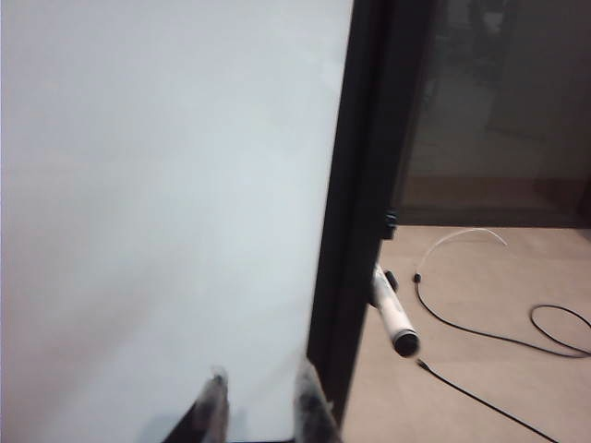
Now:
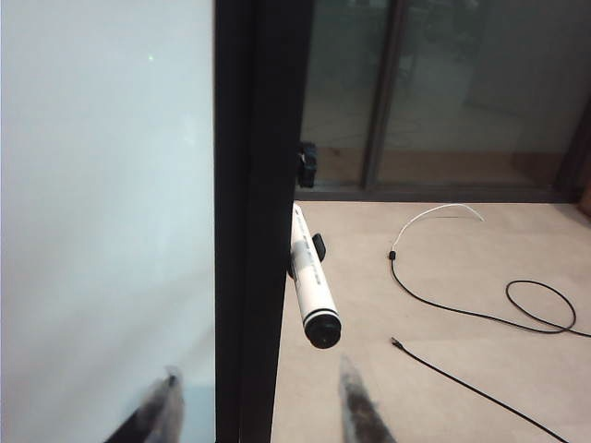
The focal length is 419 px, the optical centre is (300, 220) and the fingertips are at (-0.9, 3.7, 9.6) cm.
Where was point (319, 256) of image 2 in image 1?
[393, 288]
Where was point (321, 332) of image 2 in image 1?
[404, 345]
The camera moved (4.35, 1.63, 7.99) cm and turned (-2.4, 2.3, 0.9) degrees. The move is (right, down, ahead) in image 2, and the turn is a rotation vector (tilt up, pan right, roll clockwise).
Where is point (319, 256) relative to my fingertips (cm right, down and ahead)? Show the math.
In image 1: (393, 288)
Lens distortion: small
With the camera's turn undone = (393, 288) rotated by (2.4, -2.3, -0.9) degrees = (376, 268)
Disparity in x = 376 − 319 = 57 px
Pixels from centre = 376 − 300 = 76 px
Depth = (focal length × move right − pixels from centre × move ahead) / disparity = (419 × 4.35 − 76 × 7.99) / 57 = (1822.65 − 607.24) / 57 = 1215.41 / 57 = 21.3 cm
Right of the camera = (x − centre x) × depth / focal length = (319 − 300) × 21.3 / 419 = 1.0 cm
Down from the camera = (y − centre y) × depth / focal length = (256 − 220) × 21.3 / 419 = 1.8 cm
From the fingertips = (right, down, depth) − fingertips = (1.0, 1.8, 21.3) − (-0.9, 3.7, 9.6) = (1.9, -1.9, 11.7) cm
If I closed now, would that point be between the fingertips? no
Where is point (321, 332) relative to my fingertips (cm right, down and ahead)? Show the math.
In image 1: (404, 345)
Lens distortion: small
With the camera's turn undone = (404, 345) rotated by (2.4, -2.3, -0.9) degrees = (387, 324)
Disparity in x = 387 − 321 = 66 px
Pixels from centre = 387 − 300 = 87 px
Depth = (focal length × move right − pixels from centre × move ahead) / disparity = (419 × 4.35 − 87 × 7.99) / 66 = (1822.65 − 695.13) / 66 = 1127.52 / 66 = 17.1 cm
Right of the camera = (x − centre x) × depth / focal length = (321 − 300) × 17.1 / 419 = 0.9 cm
Down from the camera = (y − centre y) × depth / focal length = (332 − 220) × 17.1 / 419 = 4.6 cm
From the fingertips = (right, down, depth) − fingertips = (0.9, 4.6, 17.1) − (-0.9, 3.7, 9.6) = (1.8, 0.9, 7.5) cm
If I closed now, would that point be between the fingertips? no
